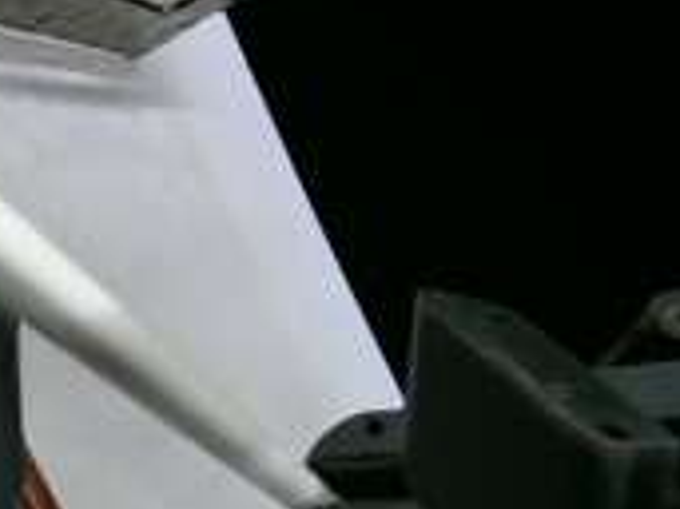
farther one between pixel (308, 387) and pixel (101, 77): pixel (308, 387)
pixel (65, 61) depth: 30.5 centimeters
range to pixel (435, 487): 9.3 centimeters
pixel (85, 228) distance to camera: 27.4 centimeters
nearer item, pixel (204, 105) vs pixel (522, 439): pixel (522, 439)
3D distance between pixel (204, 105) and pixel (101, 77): 8.8 centimeters
